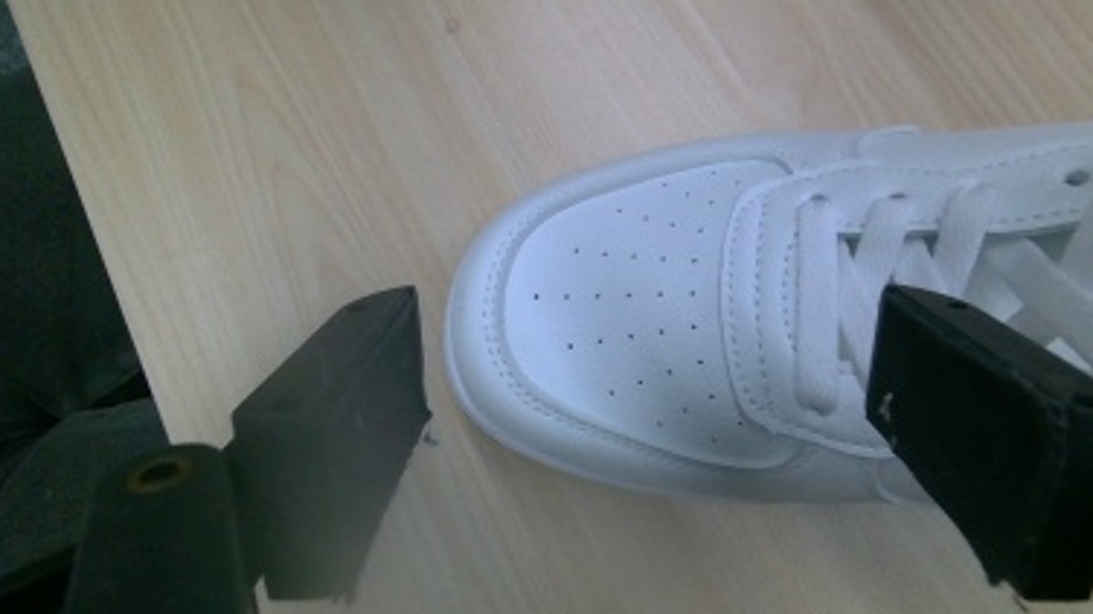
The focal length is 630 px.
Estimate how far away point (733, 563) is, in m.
0.190
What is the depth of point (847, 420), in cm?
13.3
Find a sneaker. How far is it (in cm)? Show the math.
Location: (661, 324)
Edge pixels: (821, 135), (836, 498)
Apparent size = sqrt((836 - 821)**2 + (498 - 135)**2) = 363 px
Real size ~ 8.8 cm
Depth = focal length * real size / apparent size = 630 * 8.8 / 363 = 15.3 cm
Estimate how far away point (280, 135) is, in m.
0.232
